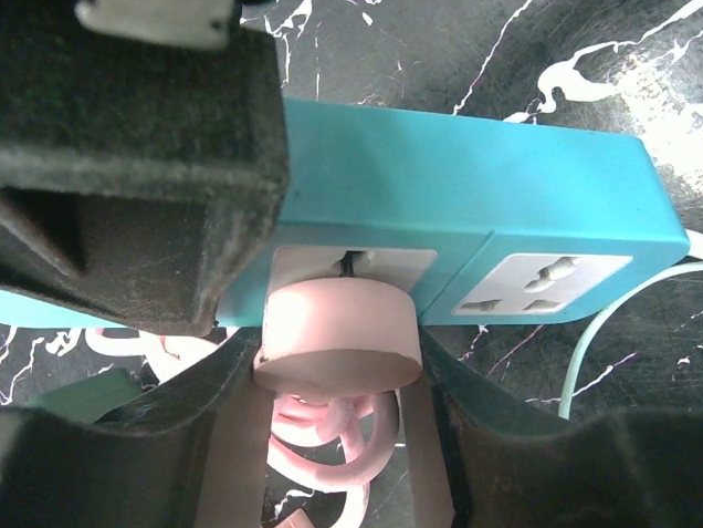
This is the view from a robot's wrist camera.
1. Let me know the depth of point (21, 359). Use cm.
Around 31.7 cm.
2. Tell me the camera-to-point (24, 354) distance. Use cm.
Around 31.5 cm.
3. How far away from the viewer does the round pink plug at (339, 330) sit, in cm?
Around 9.5 cm.
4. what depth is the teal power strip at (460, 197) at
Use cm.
Around 9.5 cm.
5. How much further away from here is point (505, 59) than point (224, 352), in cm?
Around 7.7 cm.
